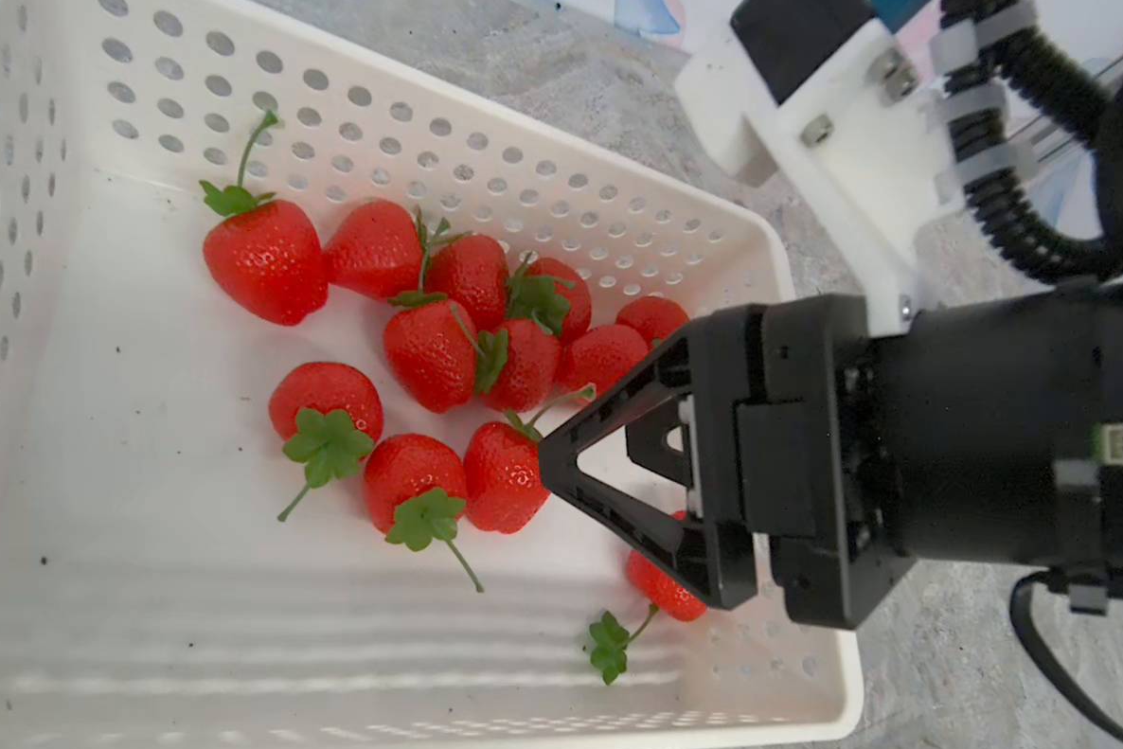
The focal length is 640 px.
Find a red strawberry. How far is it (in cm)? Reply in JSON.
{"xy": [469, 272], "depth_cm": 26.9}
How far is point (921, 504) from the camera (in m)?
0.14
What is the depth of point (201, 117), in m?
0.23
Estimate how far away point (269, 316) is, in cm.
24.7
